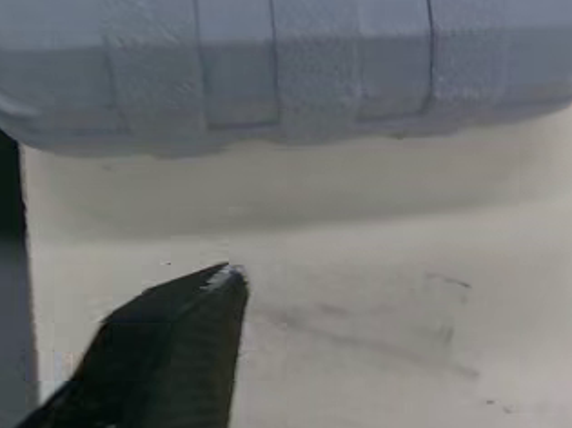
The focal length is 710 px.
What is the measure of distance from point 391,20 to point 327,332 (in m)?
0.069

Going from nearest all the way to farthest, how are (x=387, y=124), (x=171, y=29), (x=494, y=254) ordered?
(x=171, y=29), (x=387, y=124), (x=494, y=254)

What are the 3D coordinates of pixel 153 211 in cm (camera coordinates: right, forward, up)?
(-2.7, 15.2, 0.0)

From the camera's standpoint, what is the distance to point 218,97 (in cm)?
11.9

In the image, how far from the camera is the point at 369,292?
15.3 centimetres

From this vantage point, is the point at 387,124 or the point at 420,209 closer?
the point at 387,124

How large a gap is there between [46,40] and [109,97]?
12 millimetres

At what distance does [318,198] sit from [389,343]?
0.035 metres

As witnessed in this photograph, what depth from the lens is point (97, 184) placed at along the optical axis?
152 millimetres

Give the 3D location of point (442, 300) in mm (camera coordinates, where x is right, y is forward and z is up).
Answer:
(34, 153, -19)

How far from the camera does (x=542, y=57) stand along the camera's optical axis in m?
0.120

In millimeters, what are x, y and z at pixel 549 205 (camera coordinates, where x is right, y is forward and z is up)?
(60, 155, 2)

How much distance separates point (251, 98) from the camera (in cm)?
12.0

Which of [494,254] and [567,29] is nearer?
[567,29]

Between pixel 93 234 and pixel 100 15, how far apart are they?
5.3 cm

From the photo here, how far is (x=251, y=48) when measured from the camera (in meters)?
0.112

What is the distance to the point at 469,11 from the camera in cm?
11.4

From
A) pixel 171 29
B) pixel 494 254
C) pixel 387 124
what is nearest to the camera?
pixel 171 29

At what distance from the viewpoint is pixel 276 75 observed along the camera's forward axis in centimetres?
11.7

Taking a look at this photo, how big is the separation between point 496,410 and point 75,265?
0.094 metres

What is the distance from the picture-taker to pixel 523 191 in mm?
155

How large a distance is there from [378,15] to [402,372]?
77mm
